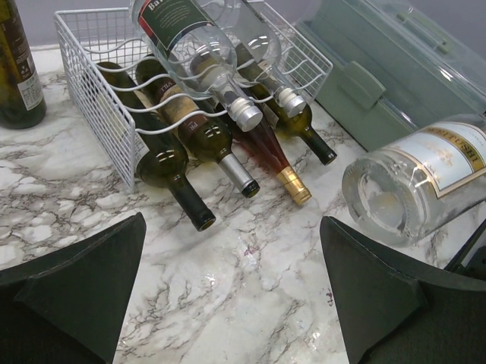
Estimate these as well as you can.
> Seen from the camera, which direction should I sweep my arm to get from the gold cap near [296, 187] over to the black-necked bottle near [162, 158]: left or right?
left
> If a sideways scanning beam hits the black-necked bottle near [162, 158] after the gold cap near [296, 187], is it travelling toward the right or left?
left
